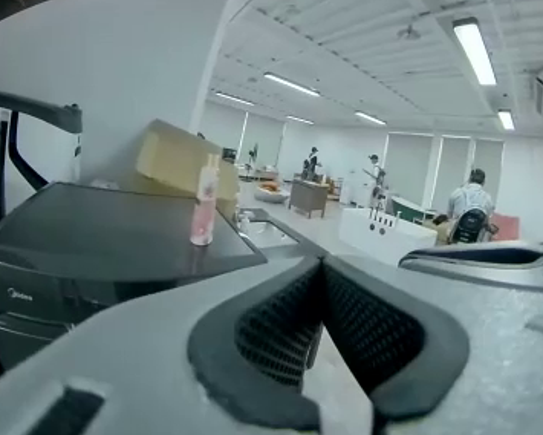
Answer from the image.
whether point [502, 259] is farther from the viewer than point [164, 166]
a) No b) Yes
a
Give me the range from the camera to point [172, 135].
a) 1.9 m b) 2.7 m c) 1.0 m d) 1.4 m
d
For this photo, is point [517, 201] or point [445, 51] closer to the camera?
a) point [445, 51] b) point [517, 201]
a
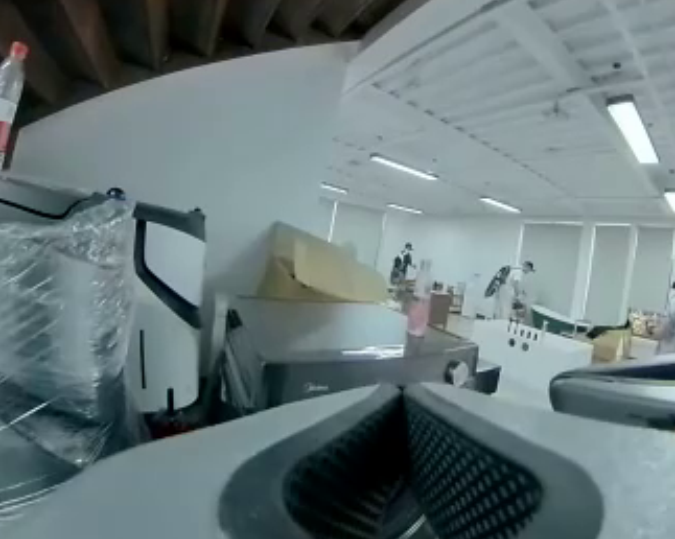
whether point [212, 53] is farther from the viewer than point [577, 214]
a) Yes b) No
b
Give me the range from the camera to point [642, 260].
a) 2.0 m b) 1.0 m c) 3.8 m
c
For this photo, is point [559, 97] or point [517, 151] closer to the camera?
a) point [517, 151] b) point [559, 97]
b
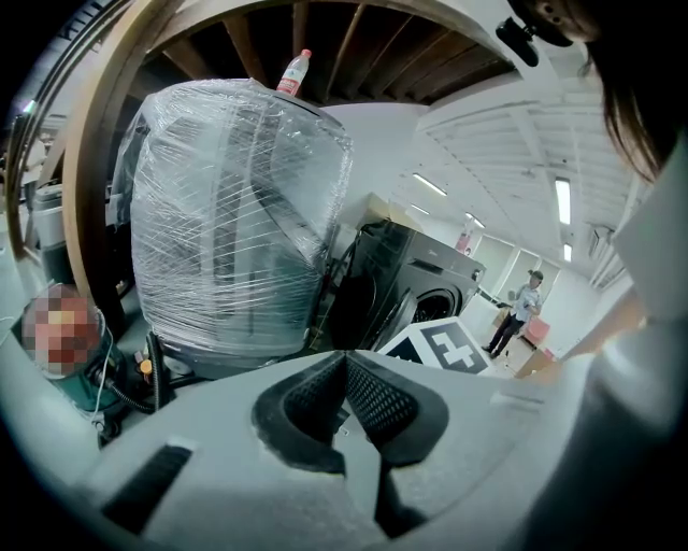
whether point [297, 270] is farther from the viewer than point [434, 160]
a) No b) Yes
a
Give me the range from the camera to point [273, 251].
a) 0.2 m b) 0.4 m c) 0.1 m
b
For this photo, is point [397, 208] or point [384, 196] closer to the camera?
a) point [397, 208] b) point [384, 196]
a
